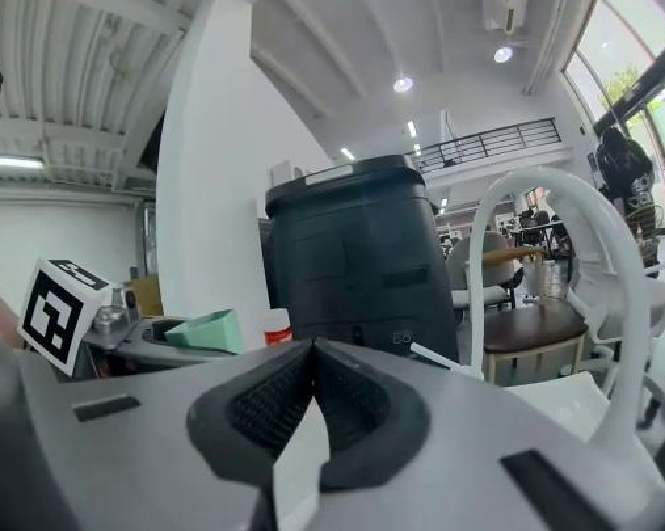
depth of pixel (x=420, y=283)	498 mm
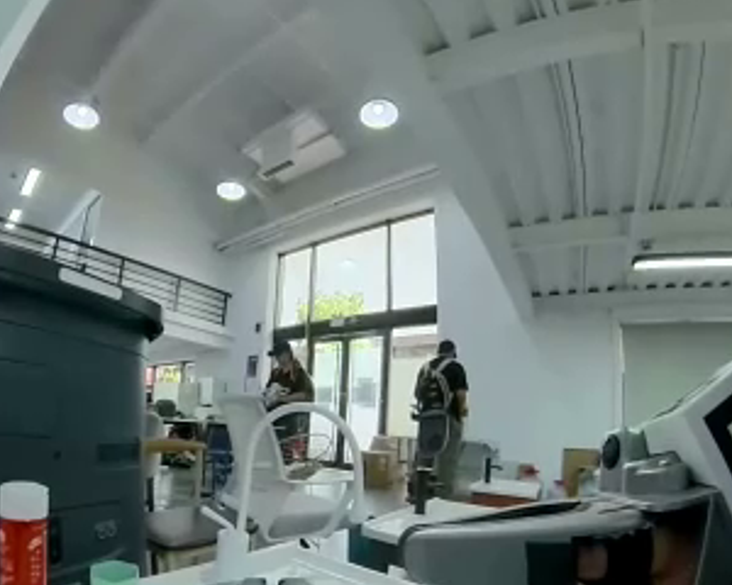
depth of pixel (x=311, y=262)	6991 mm
